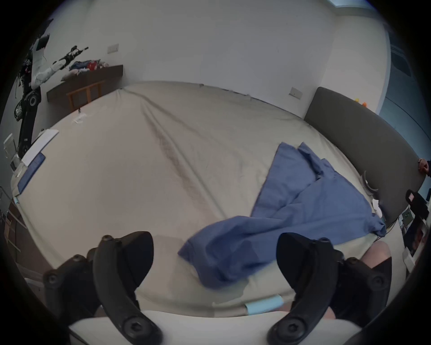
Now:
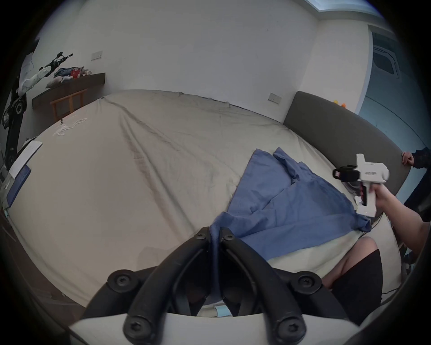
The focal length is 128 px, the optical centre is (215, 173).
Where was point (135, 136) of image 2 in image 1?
[159, 123]
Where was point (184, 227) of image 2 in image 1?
[216, 215]
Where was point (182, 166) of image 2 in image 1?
[210, 154]
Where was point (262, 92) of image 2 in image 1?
[283, 86]
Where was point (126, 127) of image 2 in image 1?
[149, 115]
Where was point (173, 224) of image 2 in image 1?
[203, 212]
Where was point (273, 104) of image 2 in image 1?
[295, 99]
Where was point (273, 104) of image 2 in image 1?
[294, 99]
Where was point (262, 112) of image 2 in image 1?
[283, 107]
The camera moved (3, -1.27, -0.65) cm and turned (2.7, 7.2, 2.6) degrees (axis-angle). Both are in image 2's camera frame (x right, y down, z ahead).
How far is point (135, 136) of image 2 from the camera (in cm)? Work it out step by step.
In image 1: (159, 123)
Lens distortion: too large to triangulate
Depth ≈ 34.3 cm
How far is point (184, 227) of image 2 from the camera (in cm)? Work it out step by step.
In image 1: (216, 215)
Lens distortion: too large to triangulate
Depth ≈ 19.2 cm
